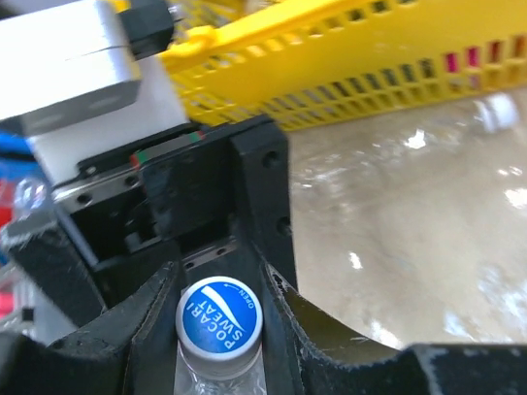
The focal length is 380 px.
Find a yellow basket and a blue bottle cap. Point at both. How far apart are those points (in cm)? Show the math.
Yellow basket: pixel (336, 53), depth: about 29.9 cm
Blue bottle cap: pixel (219, 318), depth: about 12.5 cm
Gap across the image: about 18.8 cm
Depth gap = 29.9 - 12.5 = 17.4 cm
Distance = sqrt(gap across the image^2 + depth gap^2) = sqrt(18.8^2 + 17.4^2) = 25.6 cm
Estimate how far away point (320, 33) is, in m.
0.27
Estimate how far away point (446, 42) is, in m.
0.28
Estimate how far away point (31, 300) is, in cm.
76.4
